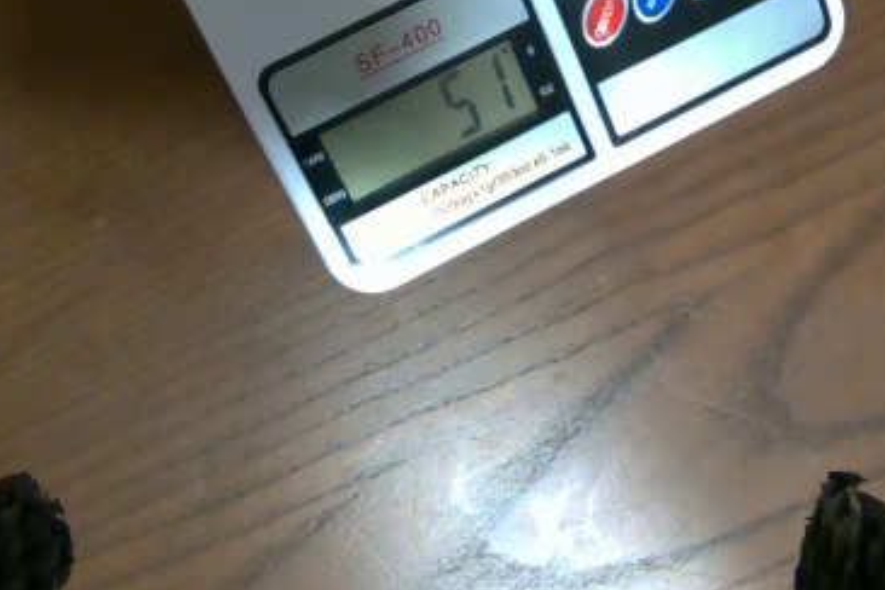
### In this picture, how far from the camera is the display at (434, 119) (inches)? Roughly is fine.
8 inches.

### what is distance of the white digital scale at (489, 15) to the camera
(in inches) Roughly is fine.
7 inches.

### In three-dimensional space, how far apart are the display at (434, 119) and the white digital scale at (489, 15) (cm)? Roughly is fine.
3 centimeters.

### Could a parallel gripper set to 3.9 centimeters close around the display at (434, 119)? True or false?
True.

